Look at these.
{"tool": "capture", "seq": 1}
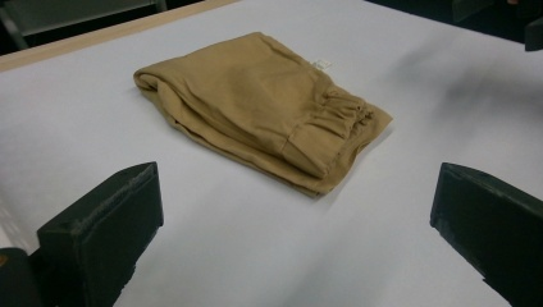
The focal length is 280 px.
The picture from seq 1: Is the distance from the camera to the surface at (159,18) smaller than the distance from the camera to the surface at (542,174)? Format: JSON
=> {"estimate": false}
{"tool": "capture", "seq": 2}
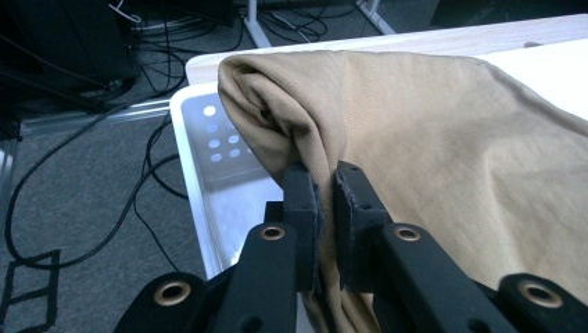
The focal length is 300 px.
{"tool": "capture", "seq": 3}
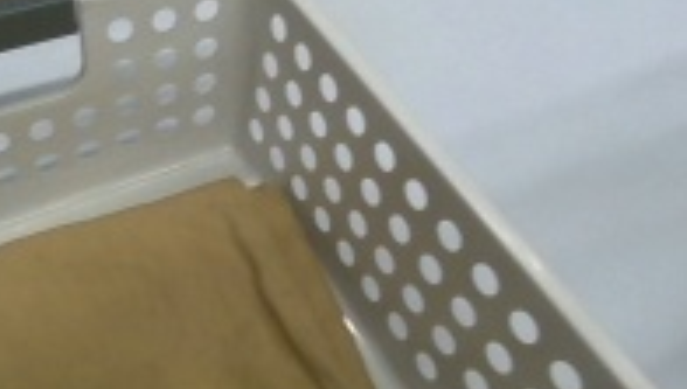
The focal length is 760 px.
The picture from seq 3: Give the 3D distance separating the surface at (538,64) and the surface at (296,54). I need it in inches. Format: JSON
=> {"estimate_in": 6.8}
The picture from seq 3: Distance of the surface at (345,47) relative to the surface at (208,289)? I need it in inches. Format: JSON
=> {"estimate_in": 3.4}
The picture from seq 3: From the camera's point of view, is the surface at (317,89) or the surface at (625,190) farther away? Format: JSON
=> {"estimate": "surface at (625,190)"}
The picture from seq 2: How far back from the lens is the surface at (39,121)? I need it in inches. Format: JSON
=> {"estimate_in": 43.1}
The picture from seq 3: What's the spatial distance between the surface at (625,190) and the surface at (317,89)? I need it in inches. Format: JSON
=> {"estimate_in": 6.3}
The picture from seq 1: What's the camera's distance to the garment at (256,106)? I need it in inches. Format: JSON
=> {"estimate_in": 9.6}
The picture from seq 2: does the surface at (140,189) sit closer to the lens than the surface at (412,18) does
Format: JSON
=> {"estimate": true}
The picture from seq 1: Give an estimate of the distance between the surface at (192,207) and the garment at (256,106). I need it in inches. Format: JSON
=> {"estimate_in": 3.9}
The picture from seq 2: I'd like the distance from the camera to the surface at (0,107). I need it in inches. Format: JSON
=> {"estimate_in": 39.6}
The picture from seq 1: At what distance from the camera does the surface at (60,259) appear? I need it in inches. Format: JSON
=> {"estimate_in": 2.1}
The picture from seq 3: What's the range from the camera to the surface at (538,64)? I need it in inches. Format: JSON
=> {"estimate_in": 14.7}
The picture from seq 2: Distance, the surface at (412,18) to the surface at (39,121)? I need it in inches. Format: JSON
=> {"estimate_in": 76.2}
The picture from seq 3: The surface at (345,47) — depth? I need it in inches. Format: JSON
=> {"estimate_in": 8.8}
